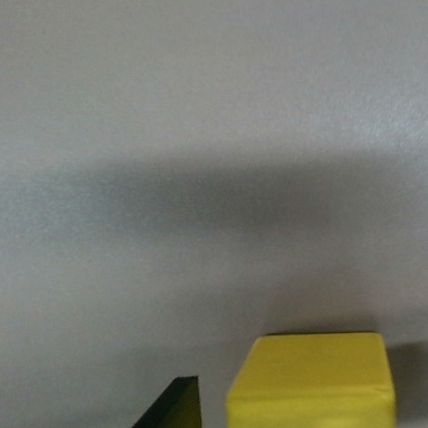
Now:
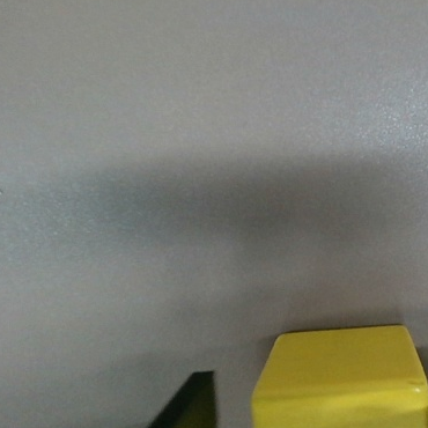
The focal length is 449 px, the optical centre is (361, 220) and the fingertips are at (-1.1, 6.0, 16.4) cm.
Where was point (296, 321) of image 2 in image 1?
[277, 322]
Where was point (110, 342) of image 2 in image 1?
[95, 338]
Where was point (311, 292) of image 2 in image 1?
[293, 295]
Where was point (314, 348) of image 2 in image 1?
[291, 351]
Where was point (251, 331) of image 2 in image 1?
[233, 331]
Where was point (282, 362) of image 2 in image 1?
[259, 364]
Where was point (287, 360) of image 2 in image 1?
[263, 362]
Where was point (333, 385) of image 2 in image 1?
[305, 389]
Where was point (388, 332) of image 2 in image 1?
[361, 339]
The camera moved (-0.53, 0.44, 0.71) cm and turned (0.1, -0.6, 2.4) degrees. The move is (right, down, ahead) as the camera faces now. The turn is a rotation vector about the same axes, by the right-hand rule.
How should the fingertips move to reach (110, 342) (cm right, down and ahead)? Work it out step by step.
Same point in image 1: (95, 338)
Lens distortion: small
Without the rotation = (95, 338) rotated by (-0.1, 0.6, -2.4) degrees = (106, 349)
Parallax in y = 349 − 342 = 7 px, too small to triangulate
Depth by eye ≈ 16.9 cm
Right of the camera = (x − centre x) × depth / focal length = (110 − 361) × 16.9 / 449 = -9.4 cm
Down from the camera = (y − centre y) × depth / focal length = (342 − 220) × 16.9 / 449 = 4.6 cm
Offset = (right, down, depth) − fingertips = (-9.4, 4.6, 16.9) − (-1.1, 6.0, 16.4) = (-8.3, -1.4, 0.5) cm
Would the fingertips close on that exact spot? no
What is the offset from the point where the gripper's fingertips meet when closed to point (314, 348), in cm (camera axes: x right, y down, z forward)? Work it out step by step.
Same point in image 1: (291, 351)
Lens distortion: small, but the parallax is too slight for a reliable depth
Depth by eye ≈ 15.4 cm
Right of the camera = (x − centre x) × depth / focal length = (314 − 361) × 15.4 / 449 = -1.6 cm
Down from the camera = (y − centre y) × depth / focal length = (348 − 220) × 15.4 / 449 = 4.4 cm
Offset = (right, down, depth) − fingertips = (-1.6, 4.4, 15.4) − (-1.1, 6.0, 16.4) = (-0.5, -1.6, -1.0) cm
Would the fingertips close on that exact spot? maybe
